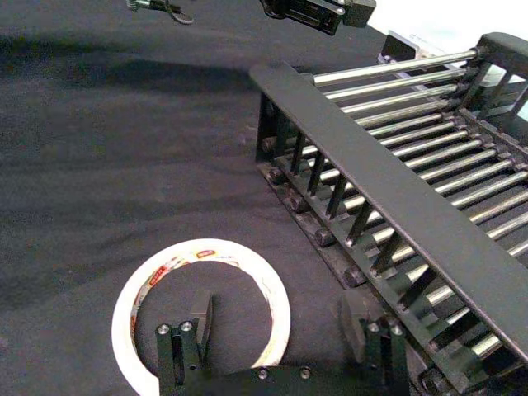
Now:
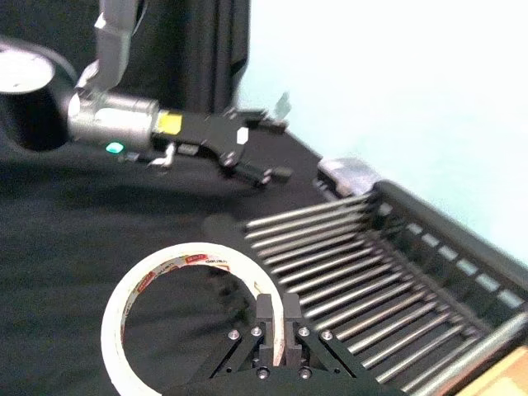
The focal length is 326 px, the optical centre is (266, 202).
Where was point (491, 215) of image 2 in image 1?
out of view
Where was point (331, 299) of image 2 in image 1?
hidden
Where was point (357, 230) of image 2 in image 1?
[445, 110]
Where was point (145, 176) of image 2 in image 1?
[164, 50]
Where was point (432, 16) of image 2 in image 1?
out of view
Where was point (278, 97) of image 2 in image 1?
out of view
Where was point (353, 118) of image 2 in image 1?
out of view
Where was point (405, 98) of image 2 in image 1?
out of view
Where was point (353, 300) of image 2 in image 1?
[447, 194]
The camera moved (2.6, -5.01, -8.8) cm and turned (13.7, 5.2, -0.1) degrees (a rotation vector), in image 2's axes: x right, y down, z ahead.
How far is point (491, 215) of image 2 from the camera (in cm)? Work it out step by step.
Same point in image 1: out of view, so can't triangulate
Depth ~ 40.6 cm
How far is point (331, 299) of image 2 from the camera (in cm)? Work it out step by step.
Same point in image 1: hidden, so can't triangulate
Depth ~ 35.5 cm
